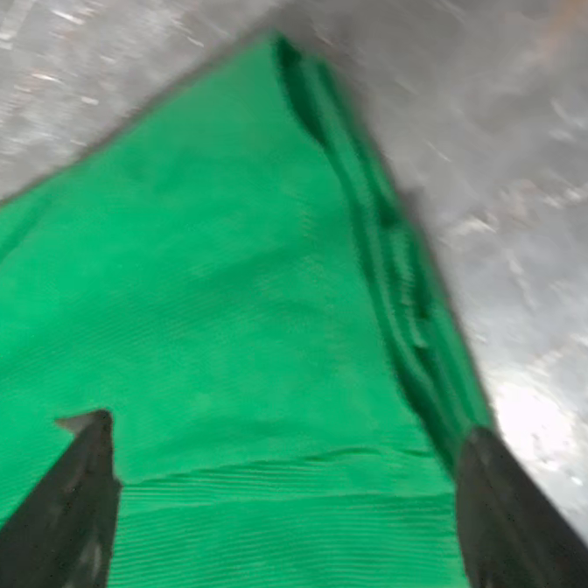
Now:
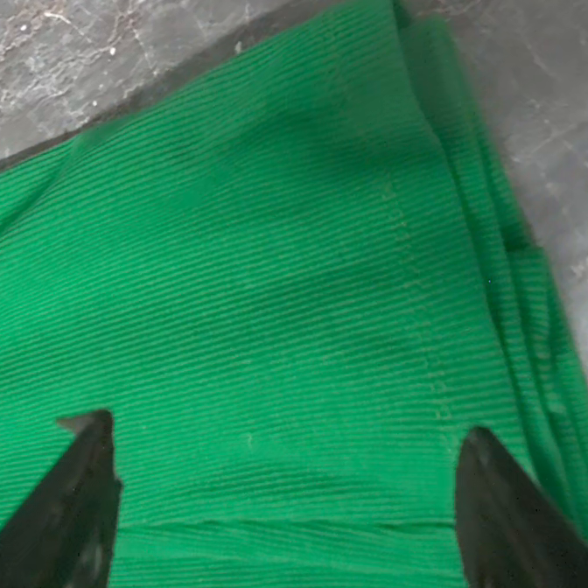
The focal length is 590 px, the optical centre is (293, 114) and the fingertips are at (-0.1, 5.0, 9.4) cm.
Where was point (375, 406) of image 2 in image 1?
[292, 358]
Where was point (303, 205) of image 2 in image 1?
[231, 205]
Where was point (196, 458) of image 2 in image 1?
[165, 420]
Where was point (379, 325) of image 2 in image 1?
[291, 294]
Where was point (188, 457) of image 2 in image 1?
[159, 420]
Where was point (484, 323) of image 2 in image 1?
[361, 281]
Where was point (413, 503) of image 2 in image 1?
[327, 436]
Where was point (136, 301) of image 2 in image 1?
[112, 294]
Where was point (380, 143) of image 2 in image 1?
[288, 154]
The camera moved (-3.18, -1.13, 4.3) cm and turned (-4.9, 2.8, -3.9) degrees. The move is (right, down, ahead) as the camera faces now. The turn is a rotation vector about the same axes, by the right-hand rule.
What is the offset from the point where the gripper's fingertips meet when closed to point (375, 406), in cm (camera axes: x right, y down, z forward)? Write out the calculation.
In image 1: (292, 358)
Lens distortion: small
Corrected for the turn = (292, 358) rotated by (4.9, -2.8, 3.9) degrees = (249, 300)
Disparity in x = 249 - 375 = -126 px
Pixels from centre = 249 - 293 = -44 px
Depth = (focal length * move right - pixels from centre * move ahead) / disparity = (590 * (-3.18) - (-44) * 4.3) / (-126) = (-1876.2 - (-189.2)) / (-126) = -1687 / (-126) = 13.4 cm
Right of the camera ~ 1.9 cm
Down from the camera ~ 6.2 cm
From the fingertips = (right, down, depth) - fingertips = (1.9, 6.2, 13.4) - (-0.1, 5.0, 9.4) = (2.0, 1.2, 4.0) cm
Between the fingers? no
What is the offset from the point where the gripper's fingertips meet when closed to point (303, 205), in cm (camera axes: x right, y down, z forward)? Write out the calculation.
In image 1: (231, 205)
Lens distortion: small
Corrected for the turn = (231, 205) rotated by (4.9, -2.8, 3.9) degrees = (198, 149)
Disparity in x = 198 - 303 = -105 px
Pixels from centre = 198 - 293 = -95 px
Depth = (focal length * move right - pixels from centre * move ahead) / disparity = (590 * (-3.18) - (-95) * 4.3) / (-105) = (-1876.2 - (-408.5)) / (-105) = -1467.7 / (-105) = 14.0 cm
Right of the camera ~ 0.2 cm
Down from the camera ~ 2.0 cm
From the fingertips = (right, down, depth) - fingertips = (0.2, 2.0, 14.0) - (-0.1, 5.0, 9.4) = (0.3, -3.0, 4.6) cm
Between the fingers? no
